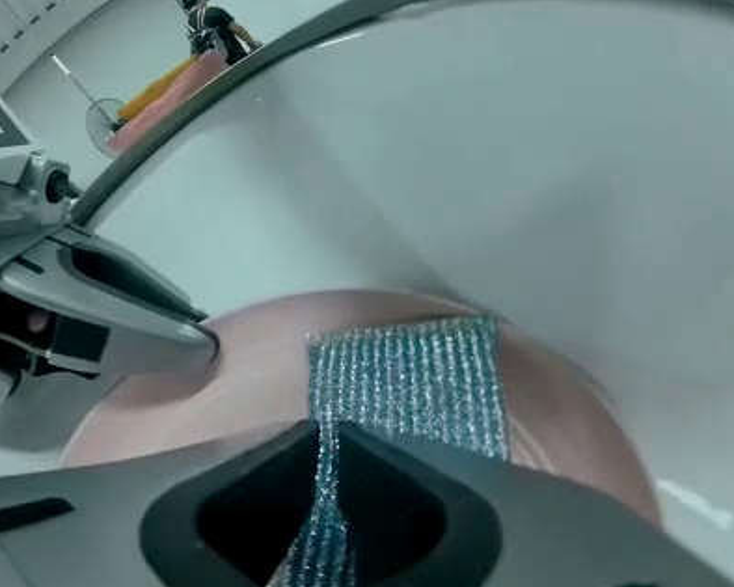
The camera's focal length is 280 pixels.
The spot at pixel (513,343) appears at a camera distance of 0.12 m.
The range from the camera to the spot at pixel (284,75) is 0.13 m.
Relative to the camera, the spot at pixel (112,133) sits at a depth of 2.08 m.
Ranking the spot at pixel (515,433) and the spot at pixel (105,84) by depth, the farther comes out as the spot at pixel (105,84).
In camera coordinates, the spot at pixel (325,395) has a depth of 0.12 m.
